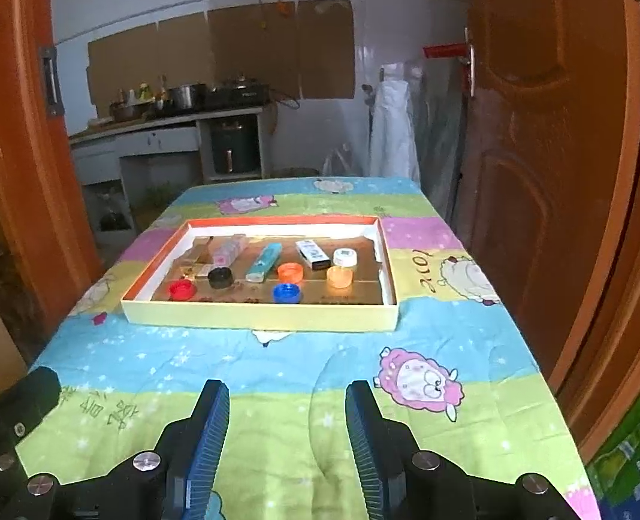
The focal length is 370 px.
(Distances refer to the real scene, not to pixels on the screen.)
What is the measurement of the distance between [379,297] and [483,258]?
81.6 cm

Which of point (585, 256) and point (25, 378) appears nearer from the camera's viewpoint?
point (25, 378)

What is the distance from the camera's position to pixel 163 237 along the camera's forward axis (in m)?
0.582

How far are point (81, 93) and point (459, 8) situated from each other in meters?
2.624

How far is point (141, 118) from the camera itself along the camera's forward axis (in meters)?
1.741

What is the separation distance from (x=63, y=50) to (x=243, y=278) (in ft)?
9.036

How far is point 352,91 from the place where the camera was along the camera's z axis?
215.7 centimetres

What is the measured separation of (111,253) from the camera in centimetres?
141.6

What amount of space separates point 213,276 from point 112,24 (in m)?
2.509

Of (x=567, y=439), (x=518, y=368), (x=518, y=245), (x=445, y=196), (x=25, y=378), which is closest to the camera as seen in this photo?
(x=25, y=378)

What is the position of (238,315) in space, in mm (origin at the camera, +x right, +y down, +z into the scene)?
(-82, 55, 362)

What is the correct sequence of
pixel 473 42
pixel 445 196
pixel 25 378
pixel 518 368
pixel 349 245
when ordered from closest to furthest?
1. pixel 25 378
2. pixel 518 368
3. pixel 349 245
4. pixel 473 42
5. pixel 445 196

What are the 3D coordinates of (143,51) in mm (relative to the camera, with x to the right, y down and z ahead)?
(-1120, -1416, 1971)

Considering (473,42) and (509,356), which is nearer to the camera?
(509,356)

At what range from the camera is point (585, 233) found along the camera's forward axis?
54.3cm

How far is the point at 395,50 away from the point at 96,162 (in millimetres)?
1915

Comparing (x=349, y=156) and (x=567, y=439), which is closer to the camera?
(x=567, y=439)

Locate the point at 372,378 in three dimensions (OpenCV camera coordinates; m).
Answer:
(0.047, 0.102, 0.309)

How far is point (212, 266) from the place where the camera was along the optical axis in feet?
1.566

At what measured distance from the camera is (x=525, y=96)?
2.384 feet

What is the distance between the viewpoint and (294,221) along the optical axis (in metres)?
0.556

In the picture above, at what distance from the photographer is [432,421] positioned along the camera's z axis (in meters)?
0.267

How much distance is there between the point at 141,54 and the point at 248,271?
233.6 cm
